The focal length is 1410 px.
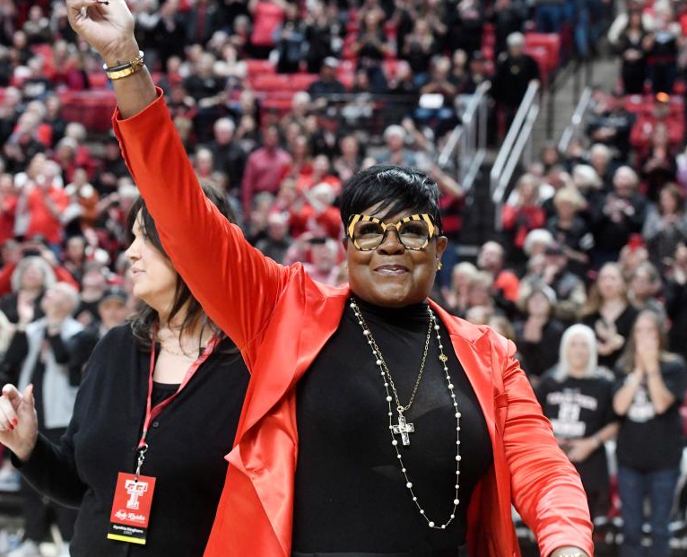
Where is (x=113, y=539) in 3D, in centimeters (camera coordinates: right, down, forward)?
(-51, 58, 314)

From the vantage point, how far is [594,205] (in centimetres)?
1082

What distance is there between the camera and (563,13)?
15280 mm

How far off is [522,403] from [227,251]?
693 mm

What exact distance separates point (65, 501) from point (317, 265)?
651 cm

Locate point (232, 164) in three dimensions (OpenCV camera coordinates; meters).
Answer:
(-1.00, -1.03, 12.72)

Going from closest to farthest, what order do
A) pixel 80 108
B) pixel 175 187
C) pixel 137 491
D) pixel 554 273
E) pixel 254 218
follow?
pixel 175 187
pixel 137 491
pixel 554 273
pixel 254 218
pixel 80 108

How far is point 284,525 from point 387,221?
0.62 meters

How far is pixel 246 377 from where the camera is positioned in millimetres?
3223

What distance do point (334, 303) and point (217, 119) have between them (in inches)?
436

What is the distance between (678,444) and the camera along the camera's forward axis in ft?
25.5

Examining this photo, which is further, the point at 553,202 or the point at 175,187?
the point at 553,202

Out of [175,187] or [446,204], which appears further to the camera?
[446,204]

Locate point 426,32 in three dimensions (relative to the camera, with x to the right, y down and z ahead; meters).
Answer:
(0.86, -2.56, 14.68)

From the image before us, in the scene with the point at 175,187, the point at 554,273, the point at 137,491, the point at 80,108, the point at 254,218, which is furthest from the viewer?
the point at 80,108

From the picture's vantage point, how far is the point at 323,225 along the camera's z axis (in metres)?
11.1

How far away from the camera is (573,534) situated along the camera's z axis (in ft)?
8.23

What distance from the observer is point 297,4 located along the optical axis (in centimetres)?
1663

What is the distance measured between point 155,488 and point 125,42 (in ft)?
3.61

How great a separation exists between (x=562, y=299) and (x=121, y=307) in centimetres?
297

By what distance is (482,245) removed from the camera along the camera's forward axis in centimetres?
1222

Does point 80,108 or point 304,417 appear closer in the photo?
point 304,417

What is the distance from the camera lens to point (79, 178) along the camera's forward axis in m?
12.2
